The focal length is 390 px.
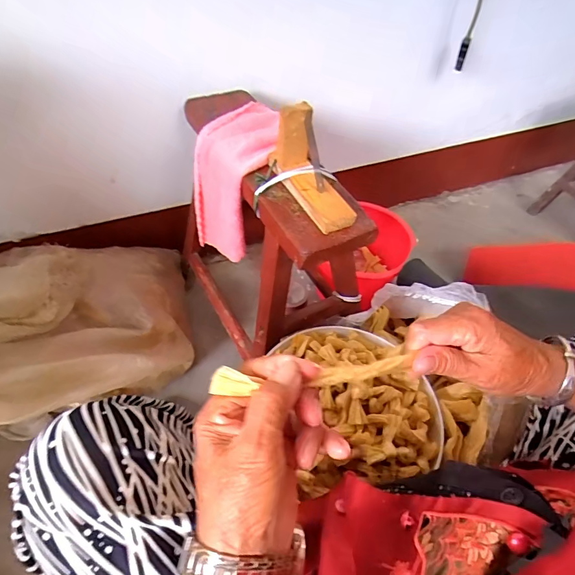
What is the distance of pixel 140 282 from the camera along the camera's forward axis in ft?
2.510

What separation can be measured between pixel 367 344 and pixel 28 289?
1.655ft

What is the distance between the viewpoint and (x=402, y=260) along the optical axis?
94.4 centimetres

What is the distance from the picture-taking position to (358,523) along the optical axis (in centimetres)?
33.0

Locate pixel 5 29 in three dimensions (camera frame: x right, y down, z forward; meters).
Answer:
(-0.483, -0.442, 0.677)

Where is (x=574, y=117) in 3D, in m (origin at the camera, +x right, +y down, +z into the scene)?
(1.000, -0.595, 1.350)

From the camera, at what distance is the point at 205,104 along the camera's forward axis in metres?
0.672

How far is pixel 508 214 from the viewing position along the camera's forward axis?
1303mm

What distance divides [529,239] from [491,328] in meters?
1.157

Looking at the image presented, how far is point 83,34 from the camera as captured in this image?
65.2cm

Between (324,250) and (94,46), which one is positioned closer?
(324,250)

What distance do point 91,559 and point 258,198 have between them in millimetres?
409

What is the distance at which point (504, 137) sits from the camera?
4.021ft

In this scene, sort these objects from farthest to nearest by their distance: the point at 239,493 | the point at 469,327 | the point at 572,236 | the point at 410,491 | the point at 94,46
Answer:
the point at 572,236 → the point at 94,46 → the point at 410,491 → the point at 469,327 → the point at 239,493

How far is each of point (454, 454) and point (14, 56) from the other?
3.168ft

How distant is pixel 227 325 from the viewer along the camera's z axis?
2.417ft

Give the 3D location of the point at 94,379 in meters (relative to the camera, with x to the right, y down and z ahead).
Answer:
(-0.294, 0.140, 0.605)

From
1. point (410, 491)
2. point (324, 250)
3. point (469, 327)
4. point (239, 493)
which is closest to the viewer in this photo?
point (239, 493)

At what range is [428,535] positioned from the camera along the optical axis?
0.268m

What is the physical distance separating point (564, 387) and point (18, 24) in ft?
3.022

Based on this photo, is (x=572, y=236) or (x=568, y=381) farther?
(x=572, y=236)

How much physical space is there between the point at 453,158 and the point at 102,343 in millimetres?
1101

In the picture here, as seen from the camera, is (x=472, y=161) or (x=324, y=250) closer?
(x=324, y=250)
